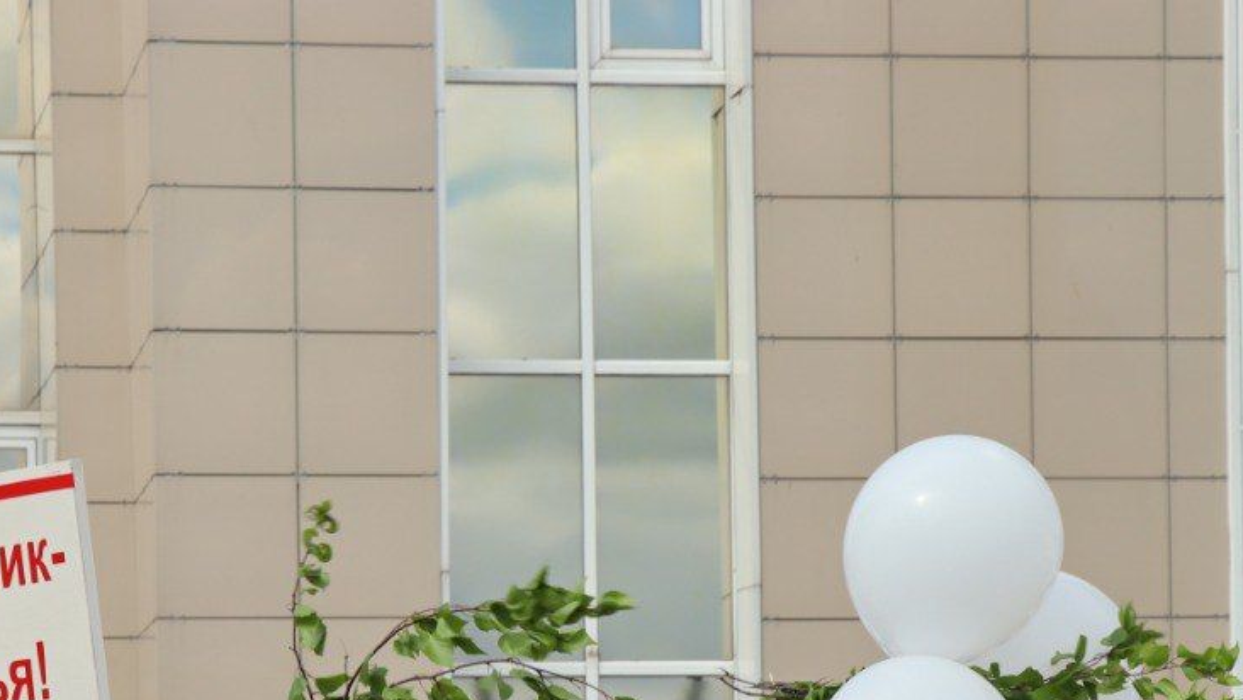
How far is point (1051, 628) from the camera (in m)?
5.16
